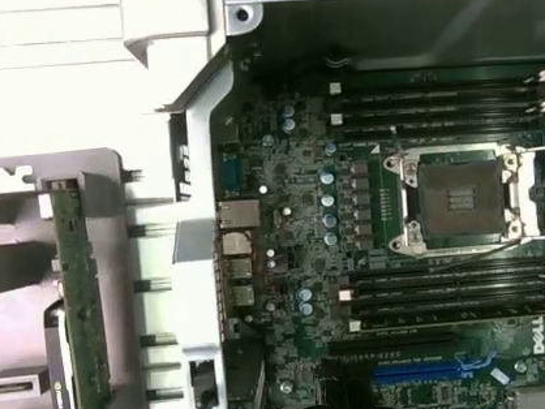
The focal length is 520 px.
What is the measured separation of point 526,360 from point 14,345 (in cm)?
36.3

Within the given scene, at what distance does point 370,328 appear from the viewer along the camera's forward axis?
1.063ft

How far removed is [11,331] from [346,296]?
0.787 feet

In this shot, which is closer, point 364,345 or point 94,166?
point 364,345

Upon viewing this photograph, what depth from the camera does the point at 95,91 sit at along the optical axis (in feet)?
1.248

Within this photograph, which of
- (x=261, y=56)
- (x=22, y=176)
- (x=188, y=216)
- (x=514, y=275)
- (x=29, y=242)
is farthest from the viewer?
(x=29, y=242)

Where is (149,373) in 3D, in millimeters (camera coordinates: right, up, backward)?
(-89, -123, -376)

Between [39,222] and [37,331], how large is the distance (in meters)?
0.078

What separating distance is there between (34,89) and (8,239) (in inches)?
4.27

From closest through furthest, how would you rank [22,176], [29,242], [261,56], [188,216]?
[188,216], [22,176], [261,56], [29,242]

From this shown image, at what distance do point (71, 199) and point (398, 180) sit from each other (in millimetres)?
210

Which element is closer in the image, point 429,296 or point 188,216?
point 188,216

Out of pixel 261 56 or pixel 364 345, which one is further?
pixel 364 345

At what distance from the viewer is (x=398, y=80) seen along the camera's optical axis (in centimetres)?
34.9

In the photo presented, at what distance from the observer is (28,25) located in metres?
0.383

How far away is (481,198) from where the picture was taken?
1.128 feet

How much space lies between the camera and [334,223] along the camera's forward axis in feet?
1.129

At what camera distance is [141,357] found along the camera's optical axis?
376mm

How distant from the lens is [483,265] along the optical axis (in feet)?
1.127

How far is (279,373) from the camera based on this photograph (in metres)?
0.352

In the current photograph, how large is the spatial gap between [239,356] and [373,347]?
96 mm

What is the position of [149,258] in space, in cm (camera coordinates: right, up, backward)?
(-8.8, -3.9, -37.8)

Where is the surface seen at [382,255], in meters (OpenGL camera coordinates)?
(0.076, -0.036, -0.348)
